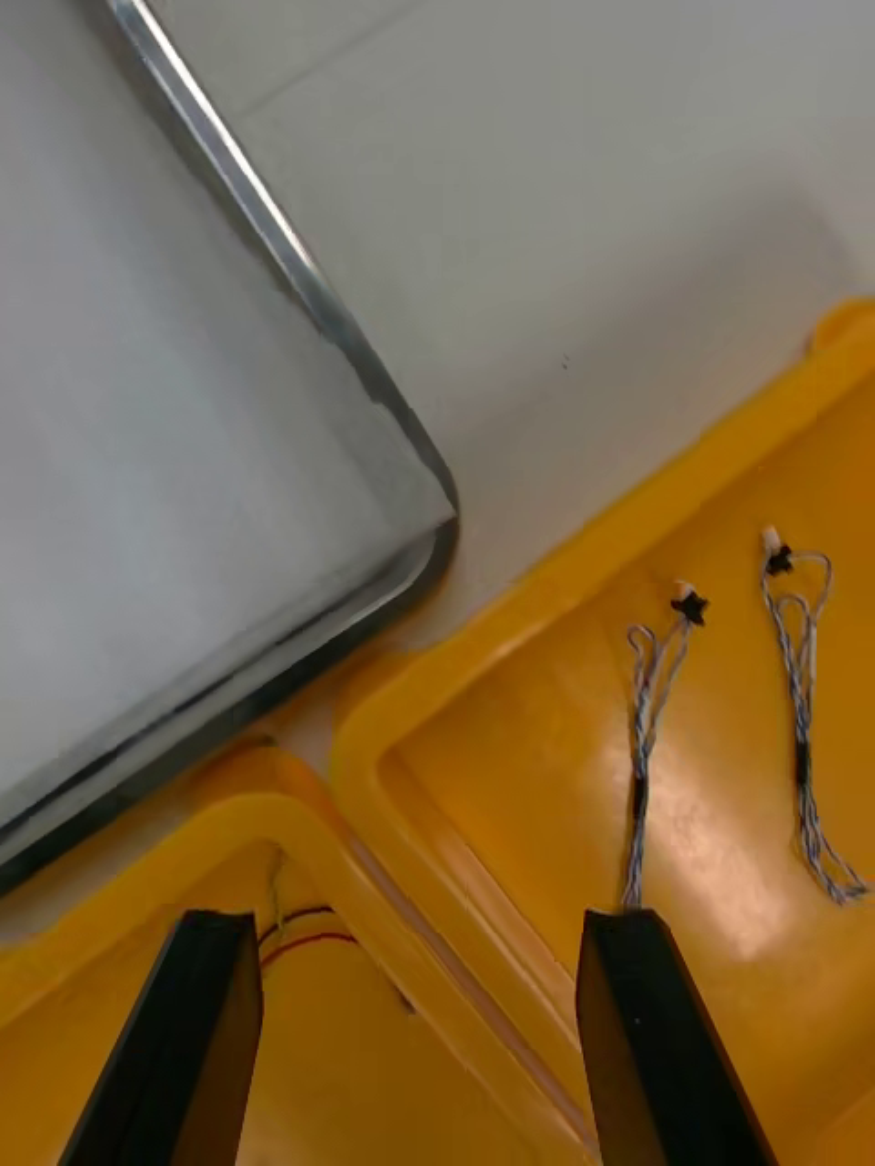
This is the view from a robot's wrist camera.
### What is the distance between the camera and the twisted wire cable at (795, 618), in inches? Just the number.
12.1

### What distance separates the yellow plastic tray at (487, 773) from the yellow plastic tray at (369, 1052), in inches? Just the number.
4.9

